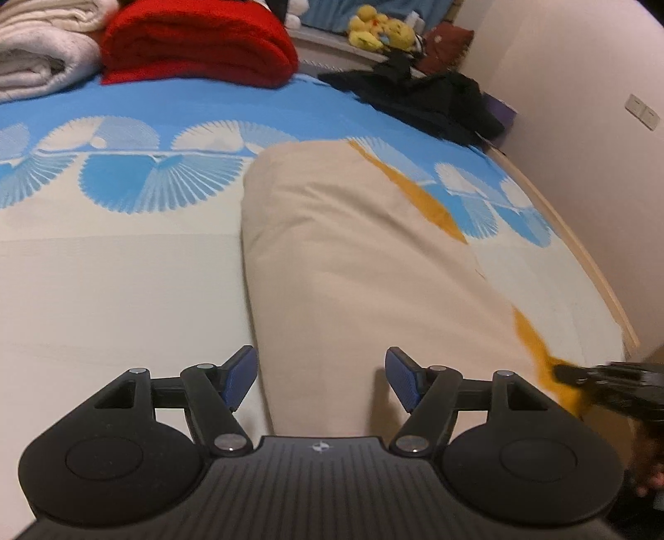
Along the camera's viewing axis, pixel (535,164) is 1175 mm out.
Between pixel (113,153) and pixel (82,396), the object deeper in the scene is pixel (113,153).
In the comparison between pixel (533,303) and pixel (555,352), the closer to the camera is pixel (555,352).
